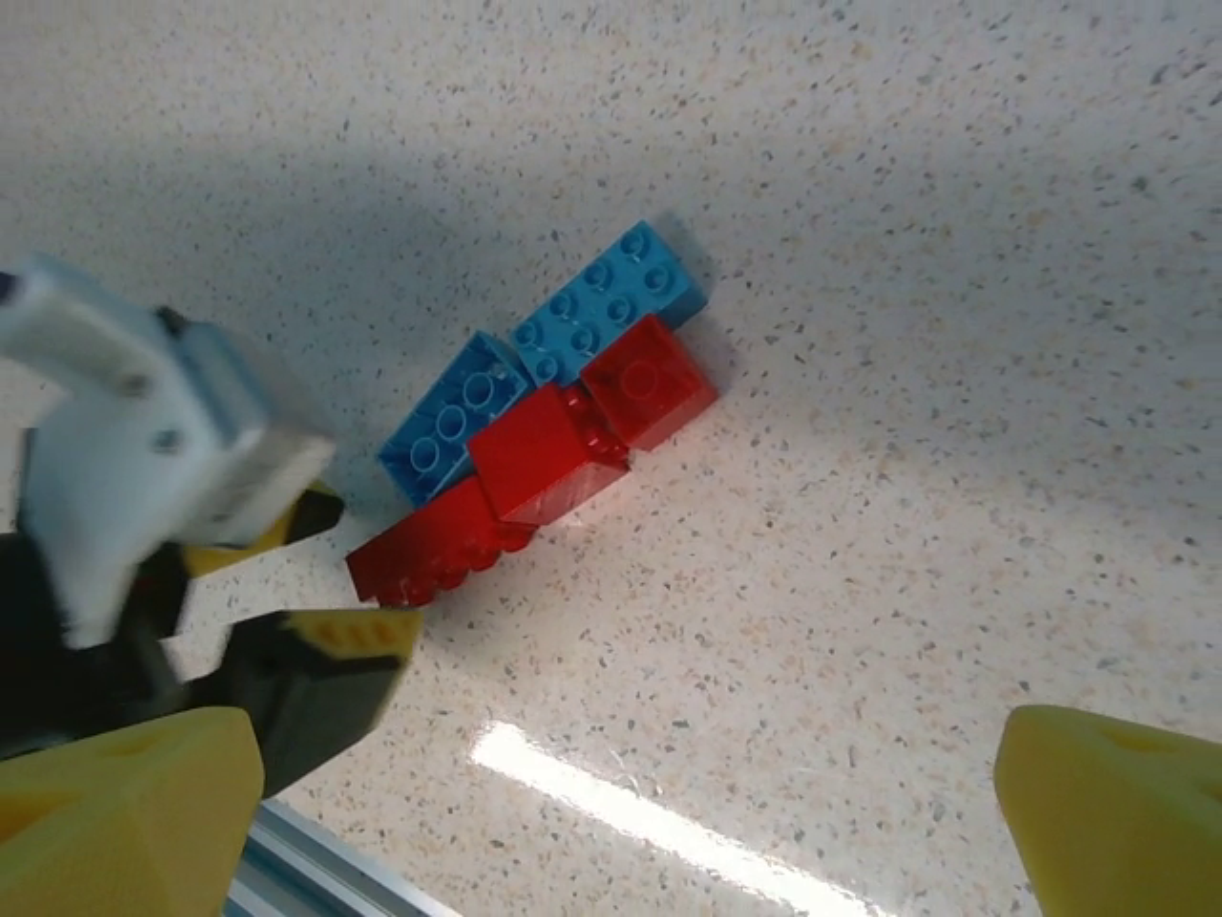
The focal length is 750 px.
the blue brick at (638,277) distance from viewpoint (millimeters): 250
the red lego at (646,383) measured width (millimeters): 33
